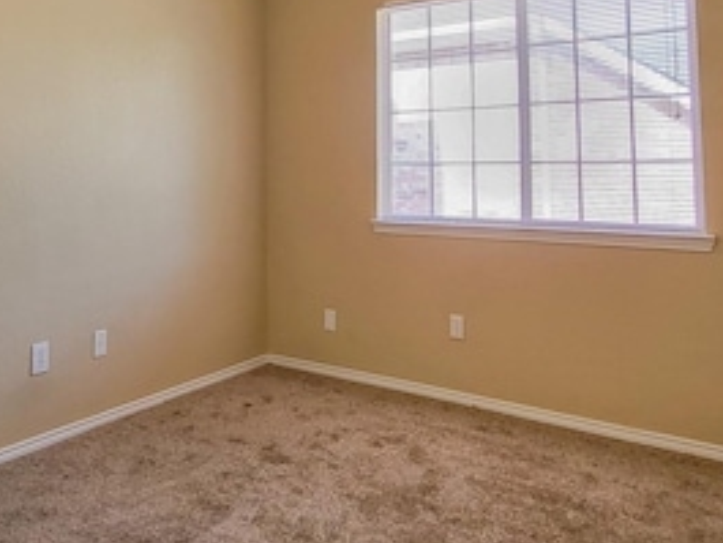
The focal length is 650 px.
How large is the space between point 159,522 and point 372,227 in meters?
1.83

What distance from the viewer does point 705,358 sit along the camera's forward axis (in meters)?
2.91

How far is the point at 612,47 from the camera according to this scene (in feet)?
9.60

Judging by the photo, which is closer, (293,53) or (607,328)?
(607,328)

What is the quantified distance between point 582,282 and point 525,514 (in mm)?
1079

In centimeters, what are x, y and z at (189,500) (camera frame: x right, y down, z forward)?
(-61, 75, 239)

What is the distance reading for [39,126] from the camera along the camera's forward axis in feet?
8.16

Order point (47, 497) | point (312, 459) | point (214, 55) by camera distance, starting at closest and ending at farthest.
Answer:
point (47, 497)
point (312, 459)
point (214, 55)

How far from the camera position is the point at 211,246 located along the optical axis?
3493 millimetres

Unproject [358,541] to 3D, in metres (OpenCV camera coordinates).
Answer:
(-0.03, 0.78, 2.22)

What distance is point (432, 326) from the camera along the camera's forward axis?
3.47 meters

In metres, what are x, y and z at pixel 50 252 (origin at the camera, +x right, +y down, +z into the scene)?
(-1.32, -0.10, 2.62)

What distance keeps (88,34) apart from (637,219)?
2554 mm

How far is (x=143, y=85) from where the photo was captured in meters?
2.93

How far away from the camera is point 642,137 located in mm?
2928

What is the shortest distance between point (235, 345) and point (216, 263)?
51cm

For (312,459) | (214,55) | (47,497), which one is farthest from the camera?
(214,55)

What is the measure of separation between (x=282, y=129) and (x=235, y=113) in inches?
12.6

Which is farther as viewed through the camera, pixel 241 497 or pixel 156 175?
pixel 156 175

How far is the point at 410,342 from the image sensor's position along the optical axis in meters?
3.55

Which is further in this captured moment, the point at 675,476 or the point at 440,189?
the point at 440,189

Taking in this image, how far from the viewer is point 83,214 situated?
2734mm

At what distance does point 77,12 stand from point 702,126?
8.80 ft
